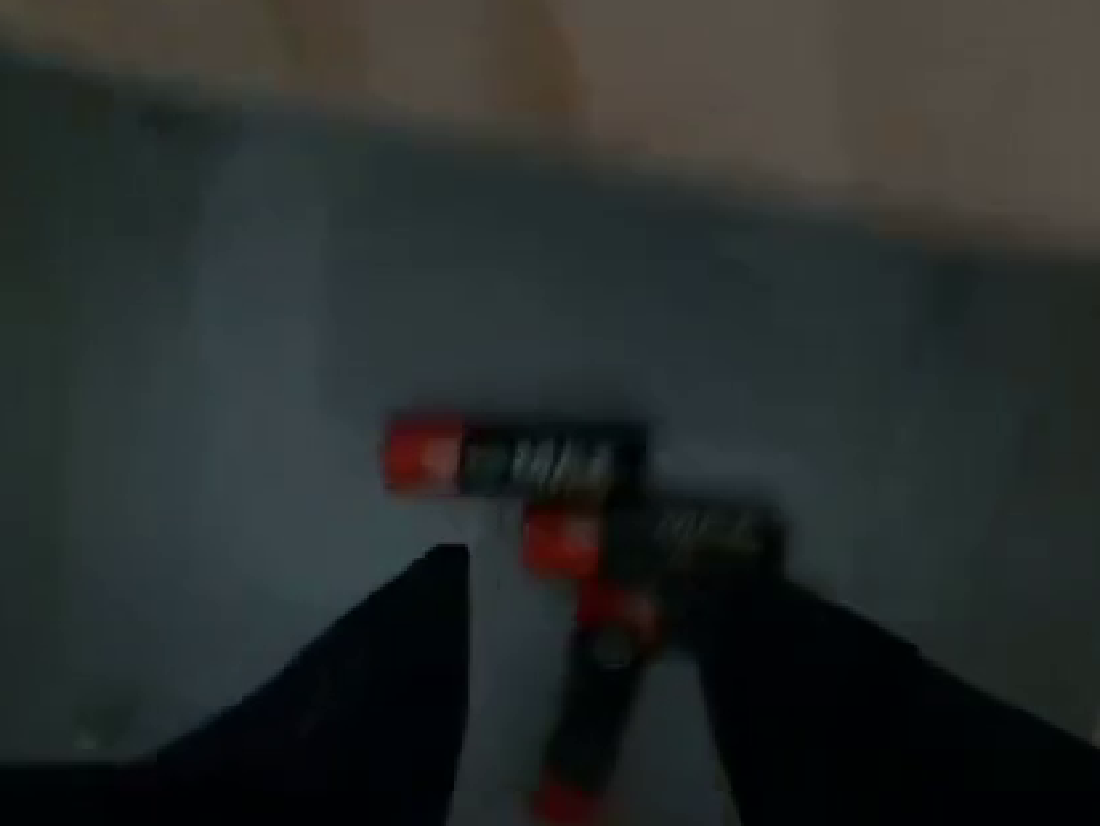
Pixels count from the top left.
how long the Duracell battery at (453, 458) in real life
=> Estimated 5 cm.
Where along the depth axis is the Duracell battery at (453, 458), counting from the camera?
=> Estimated at 17 cm.
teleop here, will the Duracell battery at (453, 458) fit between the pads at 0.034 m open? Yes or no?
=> yes
